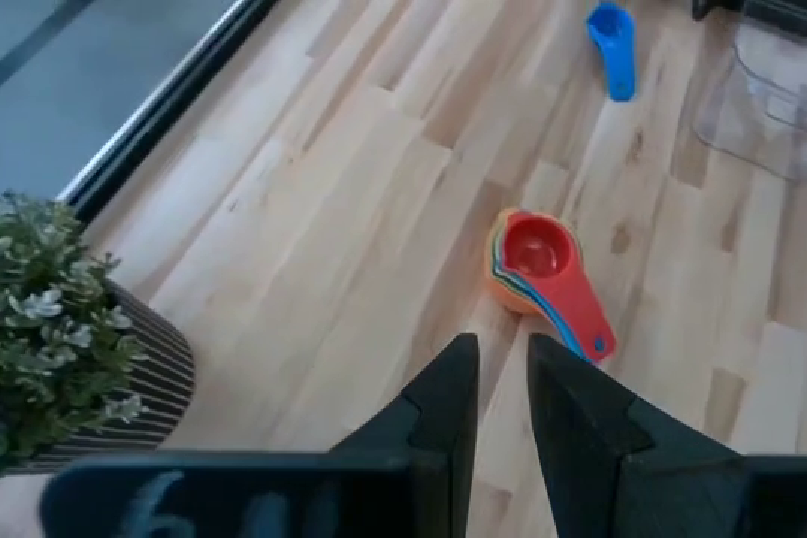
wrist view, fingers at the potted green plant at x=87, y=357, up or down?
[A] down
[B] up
[A] down
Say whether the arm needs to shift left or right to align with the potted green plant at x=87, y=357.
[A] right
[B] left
[B] left
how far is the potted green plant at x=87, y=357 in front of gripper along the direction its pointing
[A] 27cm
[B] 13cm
[B] 13cm
